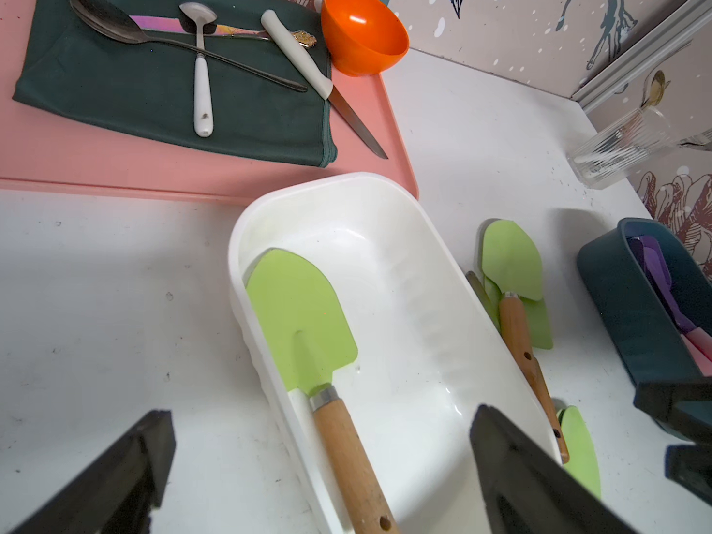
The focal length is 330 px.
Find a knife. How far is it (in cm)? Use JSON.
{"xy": [295, 53], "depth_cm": 35.8}
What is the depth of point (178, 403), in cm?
19.6
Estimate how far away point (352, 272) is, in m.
0.29
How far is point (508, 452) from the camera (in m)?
0.08
